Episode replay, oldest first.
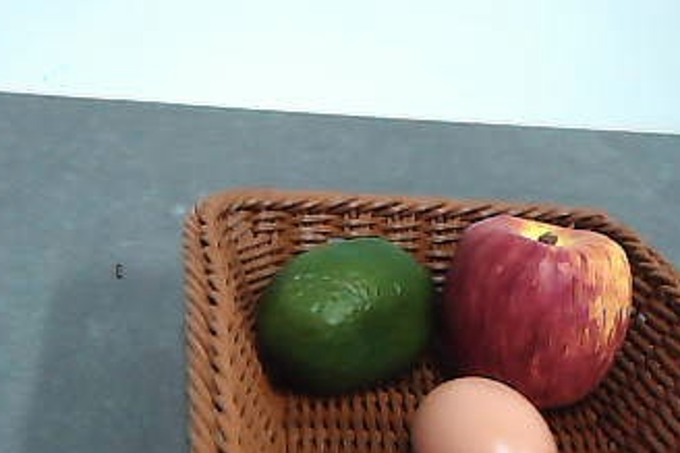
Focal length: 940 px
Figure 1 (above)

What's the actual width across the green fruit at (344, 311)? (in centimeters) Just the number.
7.1
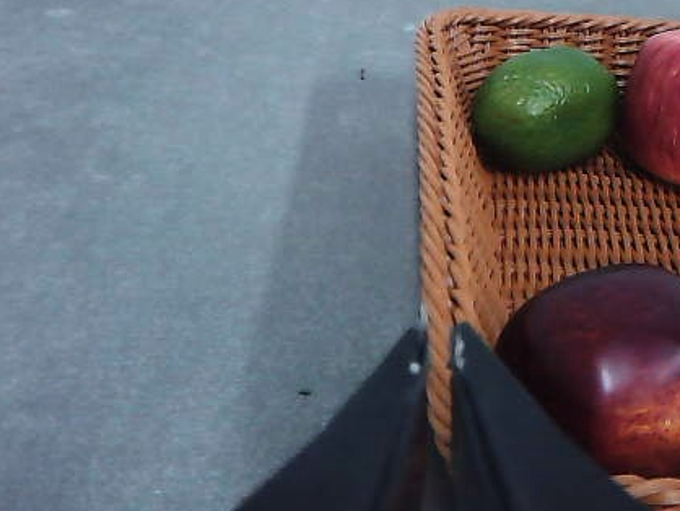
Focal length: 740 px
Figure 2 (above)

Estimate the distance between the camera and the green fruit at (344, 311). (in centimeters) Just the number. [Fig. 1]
34.3
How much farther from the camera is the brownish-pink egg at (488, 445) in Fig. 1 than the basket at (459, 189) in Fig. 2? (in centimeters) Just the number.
3.9
